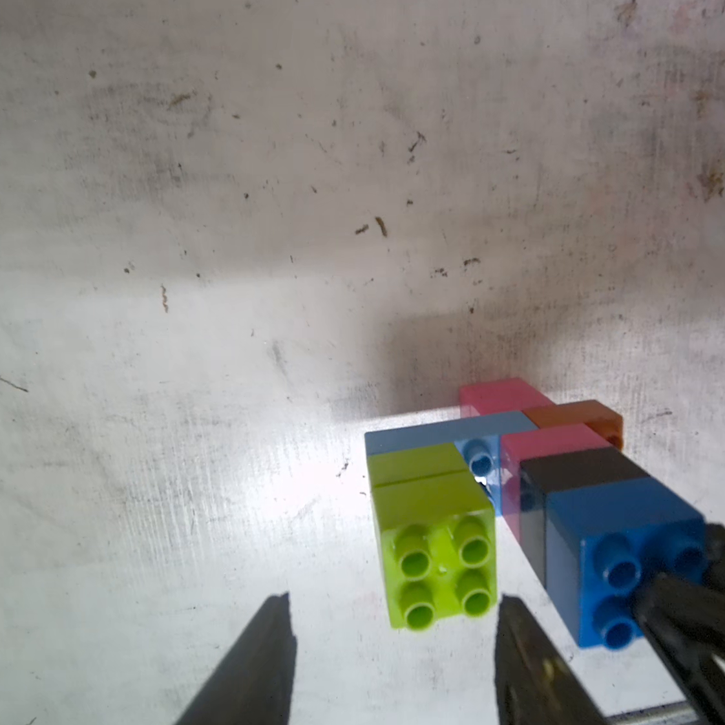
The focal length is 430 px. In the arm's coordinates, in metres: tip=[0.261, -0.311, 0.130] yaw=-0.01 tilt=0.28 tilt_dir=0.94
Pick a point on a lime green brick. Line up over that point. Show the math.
Lime green brick: at (437, 525)
Going straight down, the gripper lands at: (380, 551)
Error right in the image ~ 0.016 m
Error up in the image ~ 0.006 m
Image right, in the arm's axes = (cos(yaw), sin(yaw)) = (cos(-0.01), sin(-0.01)) = (1.000, -0.010)
Image up, in the arm's axes = (-sin(yaw), cos(yaw)) = (0.010, 1.000)
Move = error right * image right + error up * image up = 0.016 * (1.000, -0.010) + 0.006 * (0.010, 1.000) = (0.016, 0.006) m
New position = tip + move = (0.261, -0.311) + (0.016, 0.006) = (0.277, -0.305) m
Length of the move = sqrt(0.016**2 + 0.006**2) = 0.017 m
Already lined up (within 0.02 m)? 0.017 < 0.02, so yes
